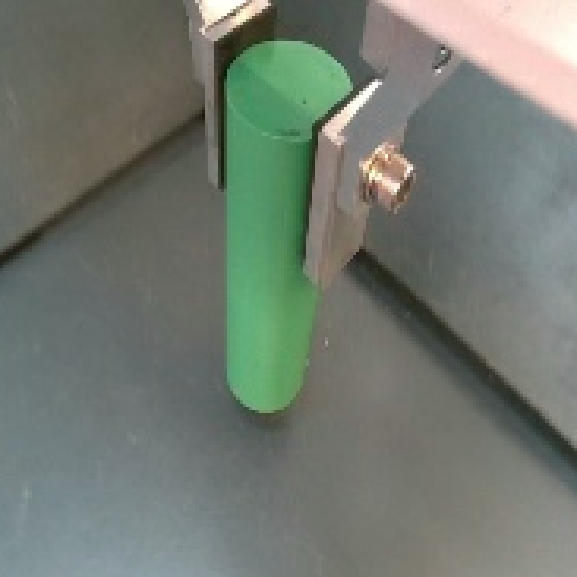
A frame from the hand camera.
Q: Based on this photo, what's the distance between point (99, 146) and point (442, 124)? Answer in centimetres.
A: 18
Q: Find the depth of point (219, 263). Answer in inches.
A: 10
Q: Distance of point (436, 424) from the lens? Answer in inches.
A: 9
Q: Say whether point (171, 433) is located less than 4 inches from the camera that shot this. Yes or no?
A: No
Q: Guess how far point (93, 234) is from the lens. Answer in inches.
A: 10
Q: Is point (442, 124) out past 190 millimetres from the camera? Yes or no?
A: Yes
